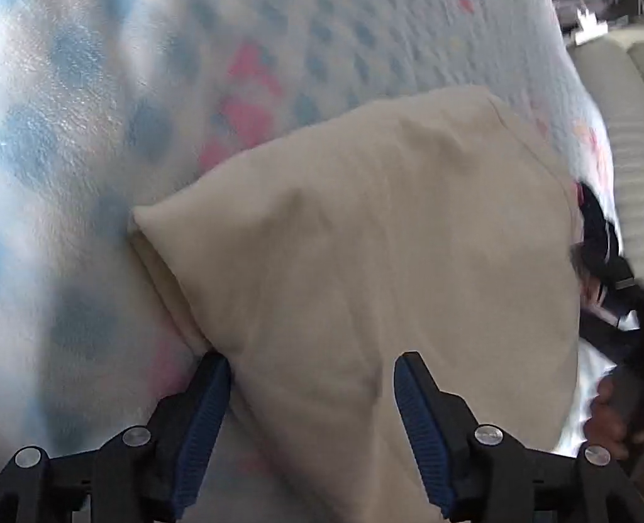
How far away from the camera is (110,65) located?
8.4 cm

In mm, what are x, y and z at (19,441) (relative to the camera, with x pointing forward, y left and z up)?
(61, 69, -41)

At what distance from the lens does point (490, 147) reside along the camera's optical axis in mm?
195

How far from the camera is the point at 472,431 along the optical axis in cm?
7.6

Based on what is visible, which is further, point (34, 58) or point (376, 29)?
point (376, 29)

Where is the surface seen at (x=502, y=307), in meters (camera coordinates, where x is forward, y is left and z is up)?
(0.176, -0.089, -0.023)

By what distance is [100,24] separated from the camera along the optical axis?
0.081 meters

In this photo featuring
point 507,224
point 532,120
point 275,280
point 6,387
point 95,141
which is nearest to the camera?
point 6,387

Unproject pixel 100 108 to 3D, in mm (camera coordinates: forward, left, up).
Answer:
(83, 57, 40)

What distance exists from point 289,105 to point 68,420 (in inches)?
5.08

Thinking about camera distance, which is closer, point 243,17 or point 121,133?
point 121,133

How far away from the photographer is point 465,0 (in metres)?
0.401

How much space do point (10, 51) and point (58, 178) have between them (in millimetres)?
37

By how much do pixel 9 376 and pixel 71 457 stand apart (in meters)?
0.023

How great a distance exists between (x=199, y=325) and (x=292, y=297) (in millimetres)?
28

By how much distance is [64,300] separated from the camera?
0.075 meters

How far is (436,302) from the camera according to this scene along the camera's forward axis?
155 mm

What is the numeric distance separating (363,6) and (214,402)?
0.227 meters

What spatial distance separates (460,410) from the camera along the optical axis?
0.085 metres

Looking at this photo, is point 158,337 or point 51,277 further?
point 158,337

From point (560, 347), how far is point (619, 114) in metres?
1.175

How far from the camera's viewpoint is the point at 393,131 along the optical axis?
0.503 feet

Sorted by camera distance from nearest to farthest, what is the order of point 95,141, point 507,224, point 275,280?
point 95,141, point 275,280, point 507,224
